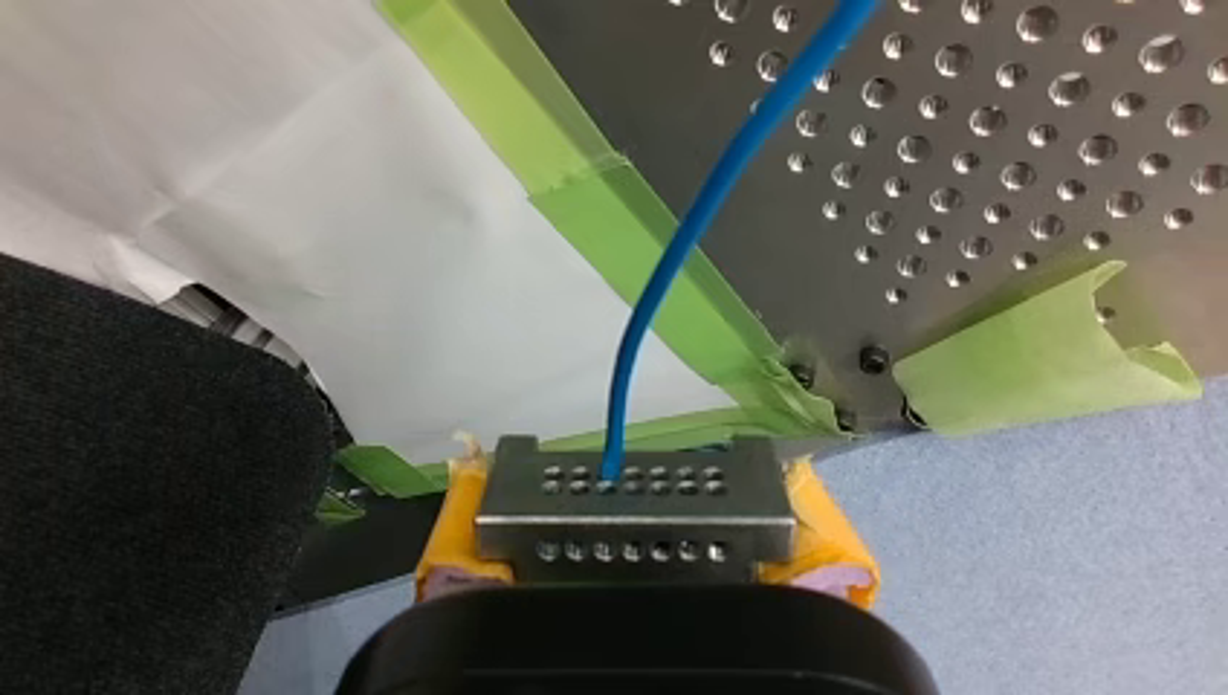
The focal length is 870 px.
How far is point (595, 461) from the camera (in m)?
0.120
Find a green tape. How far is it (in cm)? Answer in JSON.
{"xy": [1029, 369], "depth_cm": 27.5}
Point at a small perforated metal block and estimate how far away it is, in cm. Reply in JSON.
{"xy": [679, 522], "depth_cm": 10.9}
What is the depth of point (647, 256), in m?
0.307
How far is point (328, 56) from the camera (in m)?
0.284
